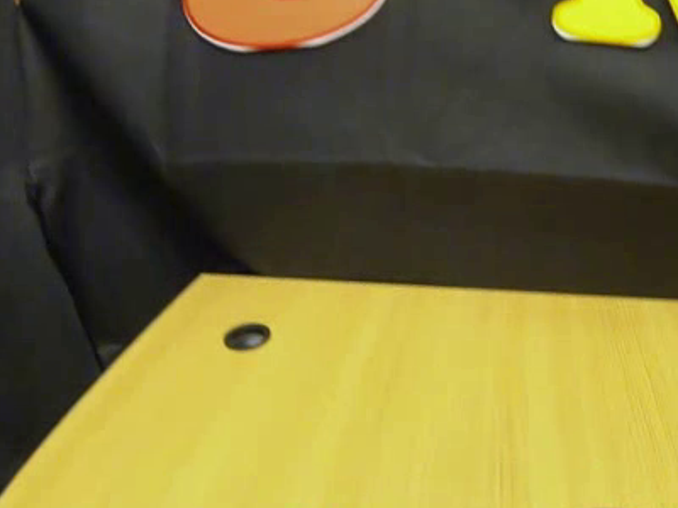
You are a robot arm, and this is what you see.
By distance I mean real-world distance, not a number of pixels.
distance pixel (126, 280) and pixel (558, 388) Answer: About 61.9 centimeters.
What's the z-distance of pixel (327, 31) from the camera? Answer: About 54.1 centimeters.
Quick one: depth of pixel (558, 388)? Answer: About 45.3 centimeters.
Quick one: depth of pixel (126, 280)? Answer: About 77.0 centimeters.
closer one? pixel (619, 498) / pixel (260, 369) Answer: Pixel (619, 498).
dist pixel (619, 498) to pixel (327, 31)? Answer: About 56.8 centimeters.
